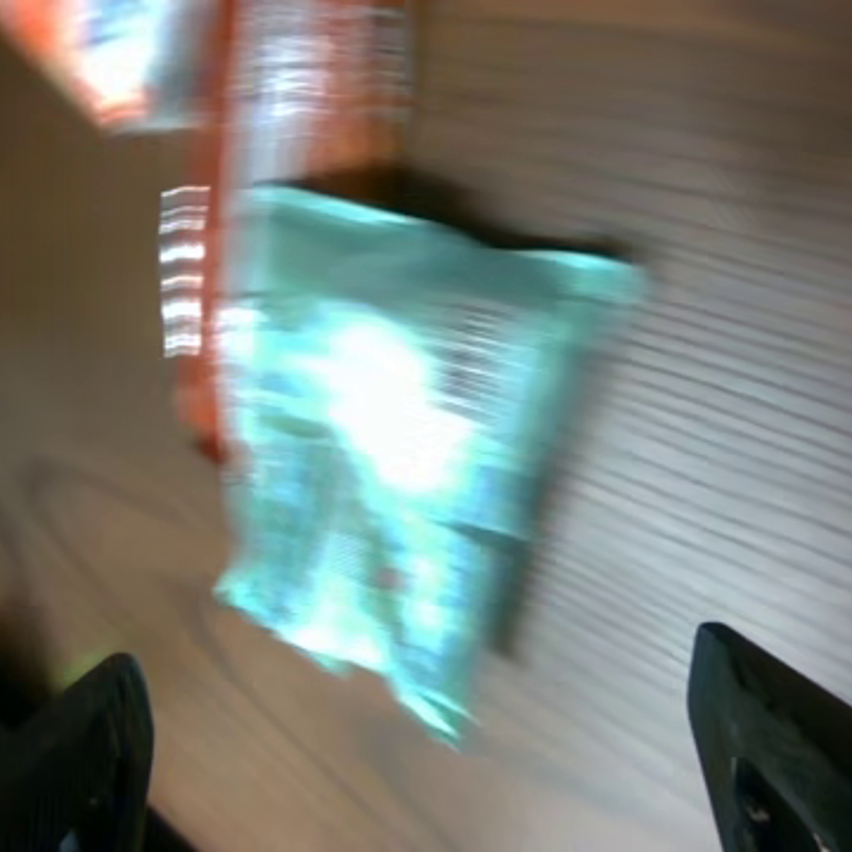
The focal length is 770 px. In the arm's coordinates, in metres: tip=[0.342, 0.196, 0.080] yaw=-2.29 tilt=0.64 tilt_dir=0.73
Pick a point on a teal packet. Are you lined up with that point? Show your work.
Teal packet: pixel (412, 334)
Going straight down, the gripper lands at: (657, 465)
Offset right in the image ≈ -0.046 m
Offset up in the image ≈ 0.026 m
Image right, in the arm's axes = (cos(yaw), sin(yaw)) = (cos(-2.29), sin(-2.29)) = (-0.659, -0.752)
Image up, in the arm's axes = (-sin(yaw), cos(yaw)) = (0.752, -0.659)
Move = offset right * image right + offset up * image up = -0.046 * (-0.659, -0.752) + 0.026 * (0.752, -0.659) = (0.050, 0.017) m
Target = tip + move = (0.342, 0.196) + (0.050, 0.017) = (0.392, 0.213) m
Length of the move = sqrt(0.050^2 + 0.017^2) = 0.053 m
Lined up (within 0.02 m)? 0.053 >= 0.02, so no
